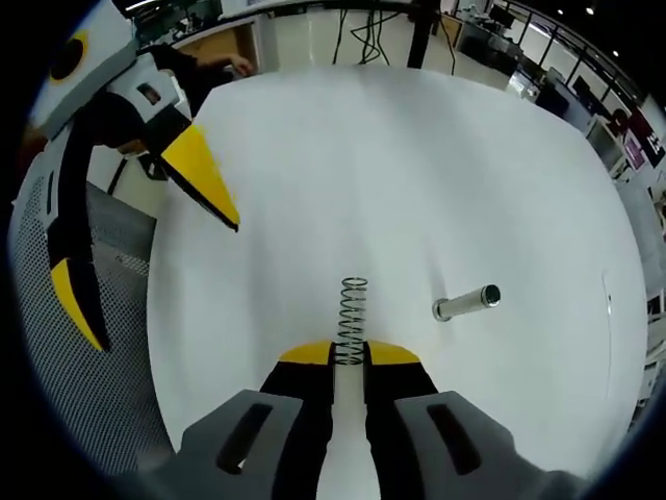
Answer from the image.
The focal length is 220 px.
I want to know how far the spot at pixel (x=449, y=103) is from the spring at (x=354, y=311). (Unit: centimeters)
Approx. 31.4 centimeters
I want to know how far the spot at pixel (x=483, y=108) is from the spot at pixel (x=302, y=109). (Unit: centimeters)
Approx. 29.3 centimeters
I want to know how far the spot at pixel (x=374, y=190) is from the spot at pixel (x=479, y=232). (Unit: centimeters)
Approx. 9.9 centimeters
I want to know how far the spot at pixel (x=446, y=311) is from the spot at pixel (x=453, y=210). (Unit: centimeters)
Approx. 9.0 centimeters
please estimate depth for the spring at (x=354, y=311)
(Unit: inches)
Approx. 5.4 inches
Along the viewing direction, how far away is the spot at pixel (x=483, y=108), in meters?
Approx. 0.259 meters
